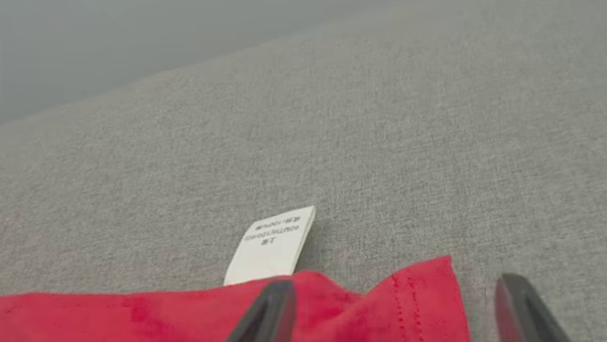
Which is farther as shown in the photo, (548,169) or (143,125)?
(143,125)

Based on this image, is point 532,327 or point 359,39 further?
point 359,39

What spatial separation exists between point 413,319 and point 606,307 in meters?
0.052

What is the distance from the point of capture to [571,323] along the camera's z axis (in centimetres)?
11.9

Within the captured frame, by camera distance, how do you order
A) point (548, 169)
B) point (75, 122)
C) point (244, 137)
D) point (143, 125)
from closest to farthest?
point (548, 169)
point (244, 137)
point (143, 125)
point (75, 122)

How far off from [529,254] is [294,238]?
0.249 feet

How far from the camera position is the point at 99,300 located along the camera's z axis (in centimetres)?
19.4

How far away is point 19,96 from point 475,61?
672mm

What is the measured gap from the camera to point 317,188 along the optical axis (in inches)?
7.83

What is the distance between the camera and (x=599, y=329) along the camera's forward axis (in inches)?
4.51

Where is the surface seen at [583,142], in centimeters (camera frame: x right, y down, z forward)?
(9.5, -1.1, 16.1)

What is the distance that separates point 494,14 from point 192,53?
17.88 inches

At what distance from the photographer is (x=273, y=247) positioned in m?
0.170

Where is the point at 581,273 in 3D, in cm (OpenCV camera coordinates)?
(7.8, 2.8, 12.8)

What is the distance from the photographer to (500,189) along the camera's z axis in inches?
6.34

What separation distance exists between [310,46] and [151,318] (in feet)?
0.582

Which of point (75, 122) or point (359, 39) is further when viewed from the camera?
point (75, 122)

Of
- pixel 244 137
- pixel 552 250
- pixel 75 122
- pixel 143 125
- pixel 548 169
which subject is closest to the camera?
pixel 552 250

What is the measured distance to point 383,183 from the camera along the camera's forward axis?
18.5 centimetres

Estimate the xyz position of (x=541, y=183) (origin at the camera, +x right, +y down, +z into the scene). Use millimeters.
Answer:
(78, 3, 156)

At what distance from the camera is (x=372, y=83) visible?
239 millimetres

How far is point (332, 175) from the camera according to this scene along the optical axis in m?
0.200

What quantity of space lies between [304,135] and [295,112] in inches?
0.83
